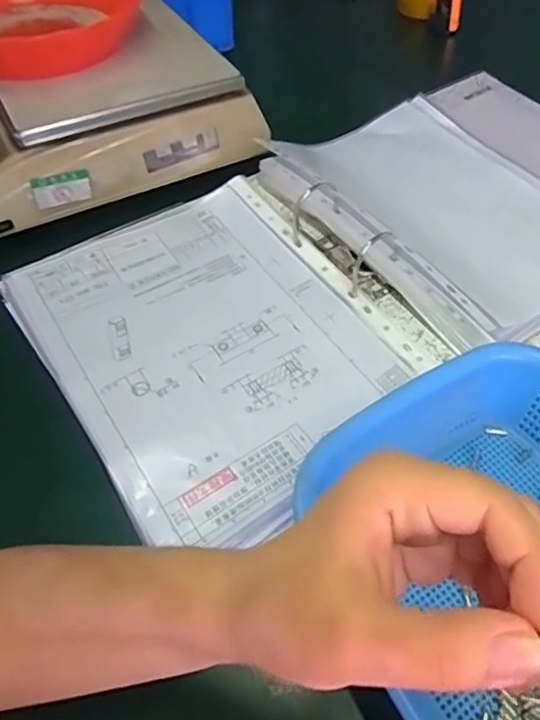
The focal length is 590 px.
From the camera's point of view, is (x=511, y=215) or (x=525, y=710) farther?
(x=511, y=215)

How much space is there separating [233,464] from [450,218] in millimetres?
300

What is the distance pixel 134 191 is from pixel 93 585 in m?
0.396

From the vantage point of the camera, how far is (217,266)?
0.523 metres

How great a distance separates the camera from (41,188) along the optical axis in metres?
0.511

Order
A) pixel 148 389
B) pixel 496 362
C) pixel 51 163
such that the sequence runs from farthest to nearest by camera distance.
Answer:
pixel 51 163
pixel 148 389
pixel 496 362

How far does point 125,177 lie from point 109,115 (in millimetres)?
59

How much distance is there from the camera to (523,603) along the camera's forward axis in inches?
6.62

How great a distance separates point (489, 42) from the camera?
1157mm

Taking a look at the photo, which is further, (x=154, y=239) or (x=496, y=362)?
(x=154, y=239)

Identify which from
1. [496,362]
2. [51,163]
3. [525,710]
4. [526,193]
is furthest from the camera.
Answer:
[526,193]

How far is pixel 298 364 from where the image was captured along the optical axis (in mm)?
460

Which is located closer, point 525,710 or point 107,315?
point 525,710

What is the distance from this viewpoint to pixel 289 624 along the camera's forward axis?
0.187 metres

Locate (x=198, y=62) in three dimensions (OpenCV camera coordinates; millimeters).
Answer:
(-66, -275, 531)

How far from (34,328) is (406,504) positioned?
37.7cm

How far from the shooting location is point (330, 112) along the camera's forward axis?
3.320 feet

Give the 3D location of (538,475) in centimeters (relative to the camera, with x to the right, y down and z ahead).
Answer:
(18.4, 7.8, 40.0)

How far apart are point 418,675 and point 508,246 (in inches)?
17.03

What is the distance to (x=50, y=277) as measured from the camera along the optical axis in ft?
1.668

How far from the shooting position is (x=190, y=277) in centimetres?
51.7

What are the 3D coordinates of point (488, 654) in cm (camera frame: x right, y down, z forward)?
(5.8, 7.7, 16.2)

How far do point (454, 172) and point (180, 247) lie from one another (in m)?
0.289
